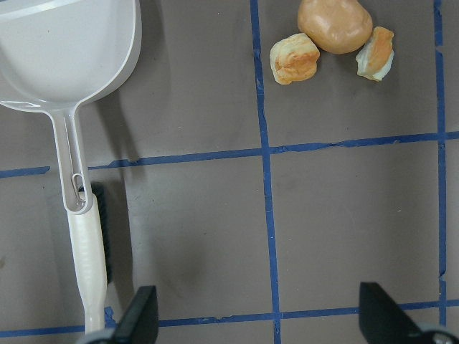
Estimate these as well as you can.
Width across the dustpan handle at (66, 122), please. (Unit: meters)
About 0.029 m
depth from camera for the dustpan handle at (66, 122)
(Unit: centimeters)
About 39.6 cm
